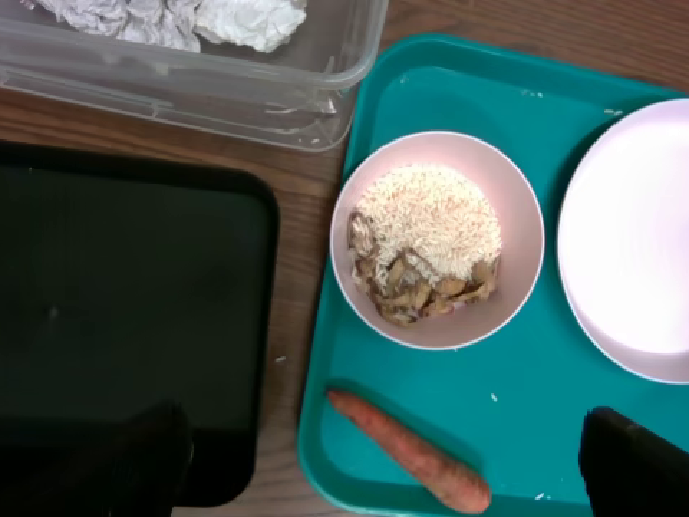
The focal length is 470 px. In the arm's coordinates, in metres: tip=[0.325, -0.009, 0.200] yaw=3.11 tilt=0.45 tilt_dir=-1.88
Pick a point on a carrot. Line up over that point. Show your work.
Carrot: pixel (448, 478)
Where the gripper would land: (344, 304)
Offset right in the image ≈ 0.064 m
Offset up in the image ≈ -0.105 m
Image right, in the arm's axes = (cos(yaw), sin(yaw)) = (cos(3.11), sin(3.11)) = (-1.000, 0.032)
Image up, in the arm's axes = (-sin(yaw), cos(yaw)) = (-0.032, -1.000)
Move = offset right · image right + offset up · image up = 0.064 · (-1.000, 0.032) + (-0.105) · (-0.032, -1.000) = (-0.061, 0.107) m
Target = tip + move = (0.325, -0.009) + (-0.061, 0.107) = (0.264, 0.098) m
Length of the move = √((-0.061)² + 0.107²) = 0.123 m
Lined up before the move (within 0.02 m)? 0.123 ≥ 0.02, so no
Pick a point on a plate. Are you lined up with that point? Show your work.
Plate: pixel (688, 207)
Where the gripper would land: (344, 304)
Offset right in the image ≈ 0.239 m
Offset up in the image ≈ 0.068 m
Image right, in the arm's axes = (cos(yaw), sin(yaw)) = (cos(3.11), sin(3.11)) = (-1.000, 0.032)
Image up, in the arm's axes = (-sin(yaw), cos(yaw)) = (-0.032, -1.000)
Move = offset right · image right + offset up · image up = 0.239 · (-1.000, 0.032) + 0.068 · (-0.032, -1.000) = (-0.241, -0.060) m
Target = tip + move = (0.325, -0.009) + (-0.241, -0.060) = (0.084, -0.069) m
Length of the move = √((-0.241)² + (-0.060)²) = 0.248 m
Lined up (within 0.02 m)? 0.248 ≥ 0.02, so no
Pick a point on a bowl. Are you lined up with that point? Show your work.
Bowl: pixel (454, 150)
Where the gripper would land: (344, 304)
Offset right in the image ≈ 0.061 m
Offset up in the image ≈ 0.093 m
Image right, in the arm's axes = (cos(yaw), sin(yaw)) = (cos(3.11), sin(3.11)) = (-1.000, 0.032)
Image up, in the arm's axes = (-sin(yaw), cos(yaw)) = (-0.032, -1.000)
Move = offset right · image right + offset up · image up = 0.061 · (-1.000, 0.032) + 0.093 · (-0.032, -1.000) = (-0.064, -0.091) m
Target = tip + move = (0.325, -0.009) + (-0.064, -0.091) = (0.261, -0.100) m
Length of the move = √((-0.064)² + (-0.091)²) = 0.111 m
Lined up (within 0.02 m)? 0.111 ≥ 0.02, so no
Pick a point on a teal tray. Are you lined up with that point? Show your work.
Teal tray: pixel (537, 105)
Where the gripper would land: (344, 304)
Offset right in the image ≈ 0.127 m
Offset up in the image ≈ 0.132 m
Image right, in the arm's axes = (cos(yaw), sin(yaw)) = (cos(3.11), sin(3.11)) = (-1.000, 0.032)
Image up, in the arm's axes = (-sin(yaw), cos(yaw)) = (-0.032, -1.000)
Move = offset right · image right + offset up · image up = 0.127 · (-1.000, 0.032) + 0.132 · (-0.032, -1.000) = (-0.131, -0.128) m
Target = tip + move = (0.325, -0.009) + (-0.131, -0.128) = (0.194, -0.137) m
Length of the move = √((-0.131)² + (-0.128)²) = 0.183 m
Lined up (within 0.02 m)? 0.183 ≥ 0.02, so no
